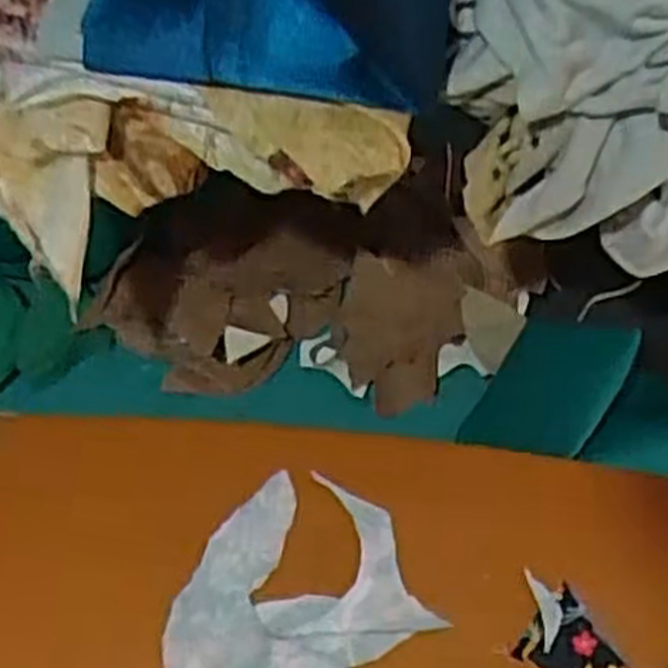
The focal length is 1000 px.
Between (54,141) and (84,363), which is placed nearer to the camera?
(54,141)

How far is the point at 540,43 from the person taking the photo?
0.485 m

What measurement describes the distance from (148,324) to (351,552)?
0.283 m

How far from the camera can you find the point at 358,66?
0.508 metres

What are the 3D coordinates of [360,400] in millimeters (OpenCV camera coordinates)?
(20, 49, 739)

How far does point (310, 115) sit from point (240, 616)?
26.9 centimetres

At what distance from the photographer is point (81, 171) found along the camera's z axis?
567 millimetres

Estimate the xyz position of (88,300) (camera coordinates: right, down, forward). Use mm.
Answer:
(-179, -23, 779)

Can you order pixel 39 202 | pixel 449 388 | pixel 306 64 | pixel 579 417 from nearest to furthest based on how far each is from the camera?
pixel 306 64, pixel 39 202, pixel 579 417, pixel 449 388

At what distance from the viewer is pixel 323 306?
780 mm

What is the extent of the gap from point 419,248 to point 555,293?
110 mm

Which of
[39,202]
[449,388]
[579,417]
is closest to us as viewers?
[39,202]

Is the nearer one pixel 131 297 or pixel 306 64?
pixel 306 64

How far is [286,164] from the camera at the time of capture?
0.541 meters

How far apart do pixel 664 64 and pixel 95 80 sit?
28.0 centimetres

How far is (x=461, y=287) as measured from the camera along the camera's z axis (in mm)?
749

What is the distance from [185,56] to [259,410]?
0.299 meters

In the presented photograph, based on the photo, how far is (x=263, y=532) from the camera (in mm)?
582

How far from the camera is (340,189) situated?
52.8cm

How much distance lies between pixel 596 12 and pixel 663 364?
13.20 inches

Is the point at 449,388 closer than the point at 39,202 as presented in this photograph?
No

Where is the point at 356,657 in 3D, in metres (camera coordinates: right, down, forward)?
(0.012, 0.173, 0.529)

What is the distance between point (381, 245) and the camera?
774mm
